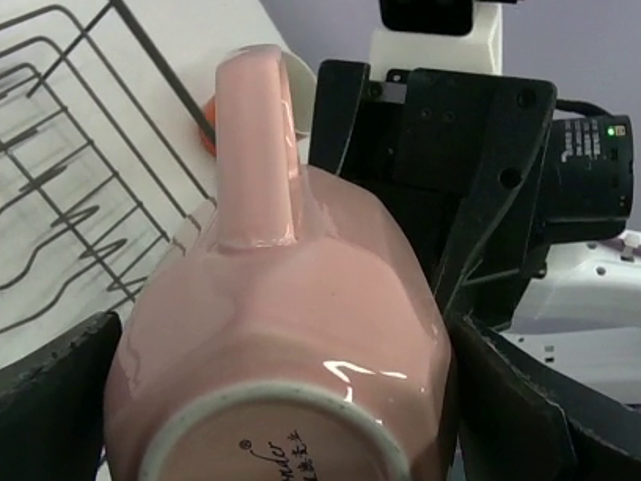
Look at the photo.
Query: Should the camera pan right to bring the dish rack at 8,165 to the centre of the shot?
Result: no
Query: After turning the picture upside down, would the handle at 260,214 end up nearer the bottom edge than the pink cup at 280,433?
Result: yes
